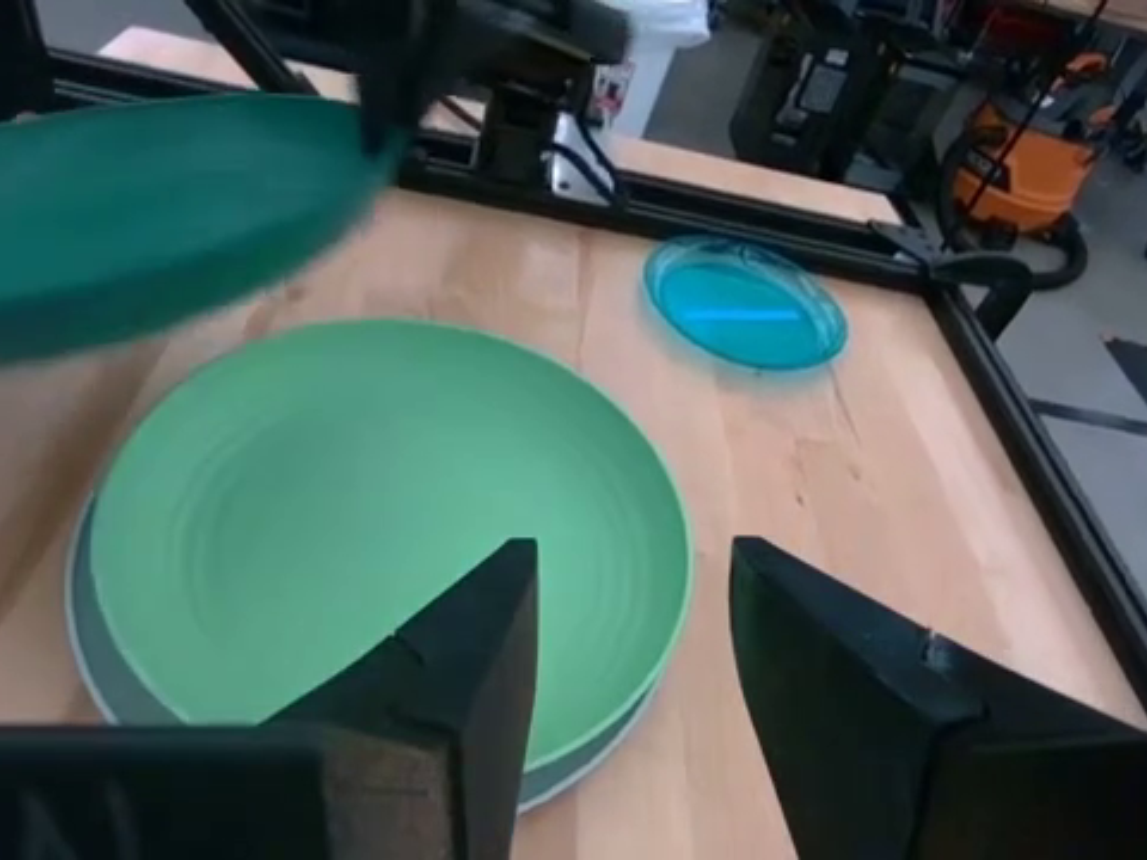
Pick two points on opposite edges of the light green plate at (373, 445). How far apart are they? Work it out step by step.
Real size ≈ 24.8 cm
Edge pixels: (101, 494), (688, 574)
Size in pixels = √((688 − 101)² + (574 − 494)²) = 592 px
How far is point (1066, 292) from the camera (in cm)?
294.7
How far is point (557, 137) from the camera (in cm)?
60.2
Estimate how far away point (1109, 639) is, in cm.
42.7
